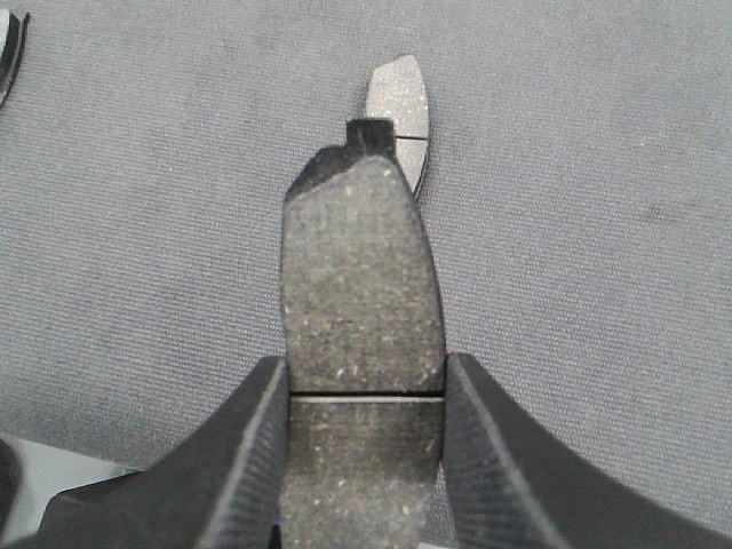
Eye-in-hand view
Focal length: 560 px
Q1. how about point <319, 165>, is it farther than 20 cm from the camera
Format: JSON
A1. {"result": false}

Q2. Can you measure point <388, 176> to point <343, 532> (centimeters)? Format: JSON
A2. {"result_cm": 7.5}

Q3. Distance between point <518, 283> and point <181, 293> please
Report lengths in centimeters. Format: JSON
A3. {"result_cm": 16.8}

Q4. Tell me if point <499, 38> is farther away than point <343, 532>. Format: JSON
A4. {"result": true}

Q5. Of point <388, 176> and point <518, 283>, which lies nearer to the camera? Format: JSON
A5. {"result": "point <388, 176>"}

